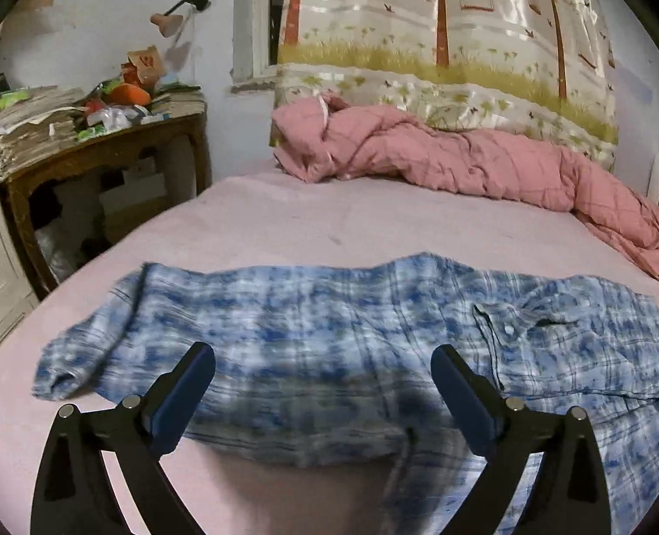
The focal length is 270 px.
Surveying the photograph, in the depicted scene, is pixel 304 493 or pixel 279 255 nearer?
pixel 304 493

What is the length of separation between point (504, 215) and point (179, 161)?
4.281 ft

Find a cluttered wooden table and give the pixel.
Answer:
(103, 143)

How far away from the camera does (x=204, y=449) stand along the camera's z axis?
138 mm

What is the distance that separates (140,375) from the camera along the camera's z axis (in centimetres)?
17.1

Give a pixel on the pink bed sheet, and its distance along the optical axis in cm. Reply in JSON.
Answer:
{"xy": [278, 213], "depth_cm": 47.8}

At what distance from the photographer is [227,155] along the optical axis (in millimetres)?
1124

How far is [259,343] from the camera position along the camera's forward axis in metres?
0.220

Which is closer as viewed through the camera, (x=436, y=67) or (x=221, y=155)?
(x=436, y=67)

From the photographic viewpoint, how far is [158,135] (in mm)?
794

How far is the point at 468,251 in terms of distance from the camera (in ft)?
1.236

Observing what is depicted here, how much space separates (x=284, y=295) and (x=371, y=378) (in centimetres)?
12.9

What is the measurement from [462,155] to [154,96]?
4.031ft

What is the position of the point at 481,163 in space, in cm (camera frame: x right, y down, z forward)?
(41.5, -28.2, 60.6)

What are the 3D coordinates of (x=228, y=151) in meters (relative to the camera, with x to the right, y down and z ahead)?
(-0.471, -0.546, 1.115)

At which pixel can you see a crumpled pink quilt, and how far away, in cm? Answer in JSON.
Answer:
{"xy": [475, 161], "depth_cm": 61.7}

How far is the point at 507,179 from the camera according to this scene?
0.585 m

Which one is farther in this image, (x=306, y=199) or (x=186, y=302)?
(x=306, y=199)

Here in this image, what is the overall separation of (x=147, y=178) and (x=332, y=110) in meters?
0.922

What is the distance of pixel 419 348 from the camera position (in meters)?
0.221
